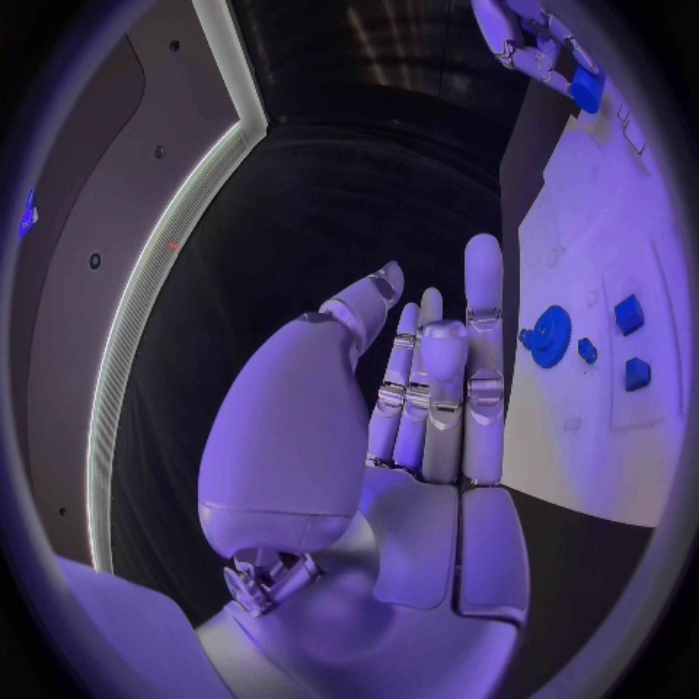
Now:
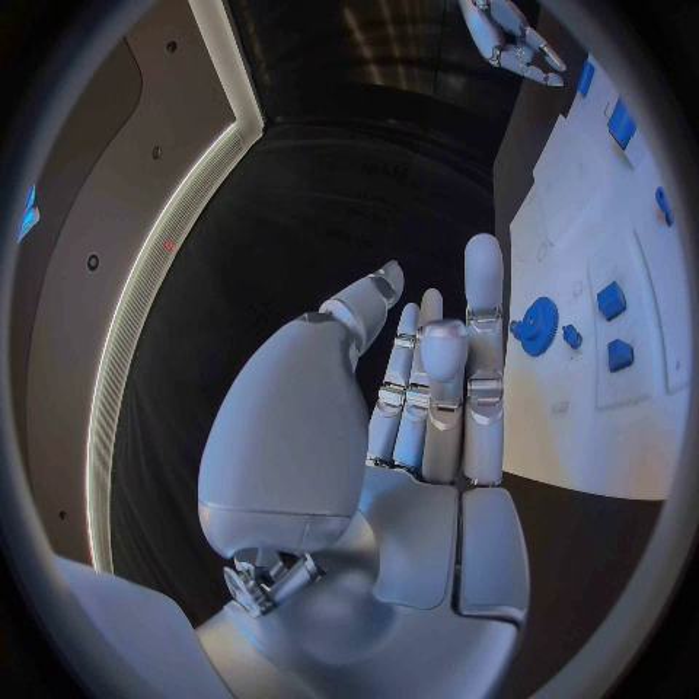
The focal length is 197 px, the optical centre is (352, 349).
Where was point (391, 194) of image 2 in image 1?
[394, 195]
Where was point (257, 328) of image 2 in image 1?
[257, 330]
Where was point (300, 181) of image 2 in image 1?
[303, 181]
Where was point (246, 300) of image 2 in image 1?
[247, 301]
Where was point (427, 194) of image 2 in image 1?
[431, 195]
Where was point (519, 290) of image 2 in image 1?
[529, 297]
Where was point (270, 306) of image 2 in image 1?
[271, 308]
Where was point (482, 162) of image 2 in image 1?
[487, 163]
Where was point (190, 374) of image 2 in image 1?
[190, 375]
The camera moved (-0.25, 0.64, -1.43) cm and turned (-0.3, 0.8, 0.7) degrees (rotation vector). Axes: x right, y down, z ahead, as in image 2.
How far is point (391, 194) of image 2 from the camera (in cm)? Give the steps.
Same point in image 1: (394, 195)
Lens distortion: too large to triangulate
Estimated depth: about 73.6 cm
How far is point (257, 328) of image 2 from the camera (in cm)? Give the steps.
Same point in image 1: (257, 330)
Lens distortion: too large to triangulate
Estimated depth: about 66.4 cm
